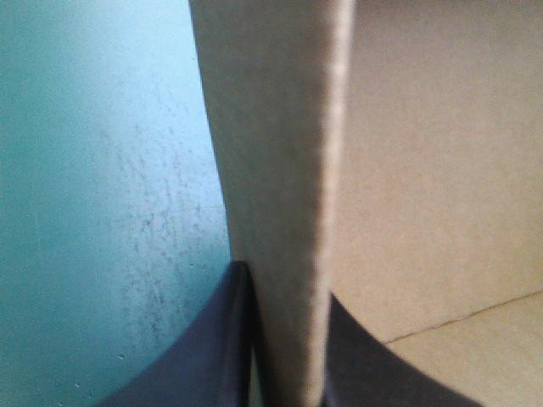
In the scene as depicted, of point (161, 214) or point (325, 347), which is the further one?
point (161, 214)

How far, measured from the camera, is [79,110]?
13.97 inches

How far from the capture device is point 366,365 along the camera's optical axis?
0.068 meters

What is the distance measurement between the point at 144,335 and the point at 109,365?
1.12 inches

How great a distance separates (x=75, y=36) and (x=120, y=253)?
0.672 ft

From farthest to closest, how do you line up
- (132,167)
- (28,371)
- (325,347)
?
(132,167) → (28,371) → (325,347)

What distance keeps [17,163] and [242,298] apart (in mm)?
301

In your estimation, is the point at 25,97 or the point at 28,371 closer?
the point at 28,371

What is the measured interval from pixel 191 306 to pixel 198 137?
0.144 metres

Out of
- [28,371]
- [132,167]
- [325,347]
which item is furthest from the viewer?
[132,167]

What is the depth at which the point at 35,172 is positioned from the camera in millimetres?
327

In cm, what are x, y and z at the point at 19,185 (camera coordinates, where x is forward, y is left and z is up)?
(32.1, 18.7, -0.2)

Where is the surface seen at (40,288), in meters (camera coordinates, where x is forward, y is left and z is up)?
(0.297, 0.160, -0.075)

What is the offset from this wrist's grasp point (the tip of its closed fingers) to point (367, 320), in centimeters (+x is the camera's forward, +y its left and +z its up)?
(8.0, -4.6, -3.4)

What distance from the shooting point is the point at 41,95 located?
13.87 inches

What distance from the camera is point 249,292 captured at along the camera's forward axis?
0.100 m

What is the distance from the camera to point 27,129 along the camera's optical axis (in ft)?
1.111

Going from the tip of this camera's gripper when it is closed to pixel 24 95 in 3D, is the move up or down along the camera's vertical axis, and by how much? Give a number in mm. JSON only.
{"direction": "up", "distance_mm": 103}

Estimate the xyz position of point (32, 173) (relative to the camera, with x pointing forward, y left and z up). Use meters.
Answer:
(0.326, 0.181, 0.007)

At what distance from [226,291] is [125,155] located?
0.911ft

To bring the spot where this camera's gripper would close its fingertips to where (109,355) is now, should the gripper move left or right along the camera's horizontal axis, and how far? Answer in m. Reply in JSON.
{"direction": "left", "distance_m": 0.110}

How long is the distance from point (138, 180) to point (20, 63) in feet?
0.473

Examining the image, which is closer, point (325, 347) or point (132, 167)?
point (325, 347)

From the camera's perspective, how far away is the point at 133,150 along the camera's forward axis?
0.352 meters

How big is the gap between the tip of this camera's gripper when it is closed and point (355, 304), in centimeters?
8.9

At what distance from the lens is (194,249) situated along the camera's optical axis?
331 mm

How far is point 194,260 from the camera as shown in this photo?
0.328 m
